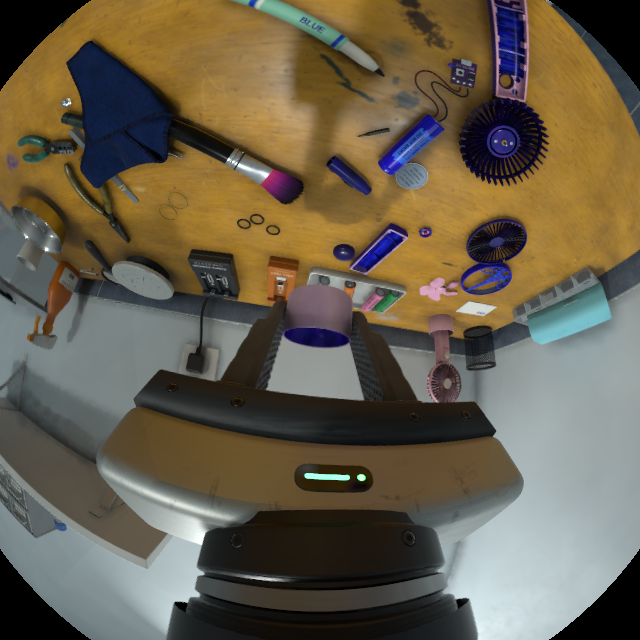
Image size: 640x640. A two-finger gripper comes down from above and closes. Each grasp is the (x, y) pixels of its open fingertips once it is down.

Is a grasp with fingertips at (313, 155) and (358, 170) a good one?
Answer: No

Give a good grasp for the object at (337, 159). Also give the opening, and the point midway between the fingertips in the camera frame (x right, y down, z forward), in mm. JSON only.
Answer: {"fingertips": [[338, 183], [364, 162]], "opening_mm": 35, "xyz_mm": [29, -136, 190]}

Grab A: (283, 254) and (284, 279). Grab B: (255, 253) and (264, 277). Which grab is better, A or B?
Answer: A

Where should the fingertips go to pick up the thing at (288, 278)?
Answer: [[262, 264], [304, 271]]

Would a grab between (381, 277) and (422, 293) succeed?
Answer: No

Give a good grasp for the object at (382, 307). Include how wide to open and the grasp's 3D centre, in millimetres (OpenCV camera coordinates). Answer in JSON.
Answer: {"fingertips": [[361, 291], [398, 303]], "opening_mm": 80, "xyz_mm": [108, -39, 411]}

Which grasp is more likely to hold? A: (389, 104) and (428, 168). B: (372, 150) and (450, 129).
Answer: A

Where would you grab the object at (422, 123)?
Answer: [[389, 128], [423, 155]]

